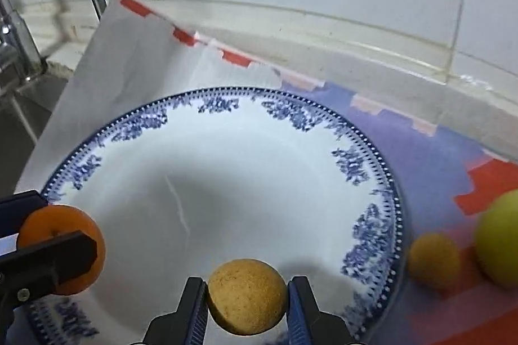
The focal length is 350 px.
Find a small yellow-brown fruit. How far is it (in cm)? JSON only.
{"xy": [249, 295], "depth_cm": 11.0}
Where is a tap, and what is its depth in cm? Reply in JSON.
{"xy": [17, 49], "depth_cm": 36.7}
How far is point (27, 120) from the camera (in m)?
0.346
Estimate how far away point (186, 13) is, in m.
0.286
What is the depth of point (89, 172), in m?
0.217
